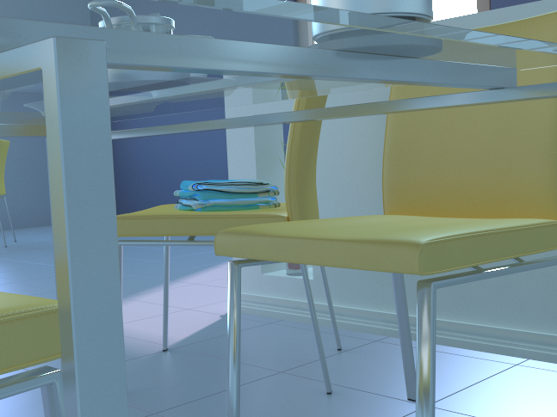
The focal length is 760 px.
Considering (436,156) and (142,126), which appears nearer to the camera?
(436,156)

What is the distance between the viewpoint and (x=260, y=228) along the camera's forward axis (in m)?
1.14

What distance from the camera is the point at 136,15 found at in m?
0.48

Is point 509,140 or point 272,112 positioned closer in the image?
point 509,140

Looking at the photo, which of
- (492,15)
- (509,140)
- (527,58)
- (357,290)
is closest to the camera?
(527,58)

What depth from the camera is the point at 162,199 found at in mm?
6336

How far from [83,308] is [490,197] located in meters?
0.97

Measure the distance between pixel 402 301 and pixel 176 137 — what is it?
4861 millimetres

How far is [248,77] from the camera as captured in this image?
874 mm

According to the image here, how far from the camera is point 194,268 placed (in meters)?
3.49

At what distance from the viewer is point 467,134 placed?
4.25 ft

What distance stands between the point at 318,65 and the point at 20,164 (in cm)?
616

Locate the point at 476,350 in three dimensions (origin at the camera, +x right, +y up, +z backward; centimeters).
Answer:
(47, -34, -184)

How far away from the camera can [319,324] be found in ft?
7.20

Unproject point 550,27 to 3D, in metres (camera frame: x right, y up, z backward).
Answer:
(0.43, 0.28, -1.21)

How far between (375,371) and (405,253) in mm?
869

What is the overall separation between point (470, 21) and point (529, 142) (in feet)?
2.26

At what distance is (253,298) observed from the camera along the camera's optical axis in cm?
238

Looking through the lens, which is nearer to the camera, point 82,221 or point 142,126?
point 82,221

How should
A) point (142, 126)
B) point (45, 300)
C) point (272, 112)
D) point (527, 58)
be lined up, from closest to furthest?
1. point (45, 300)
2. point (527, 58)
3. point (272, 112)
4. point (142, 126)

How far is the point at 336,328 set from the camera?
1.90 meters

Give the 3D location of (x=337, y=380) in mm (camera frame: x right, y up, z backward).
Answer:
(128, -372, -1652)

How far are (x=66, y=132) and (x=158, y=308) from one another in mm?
2225
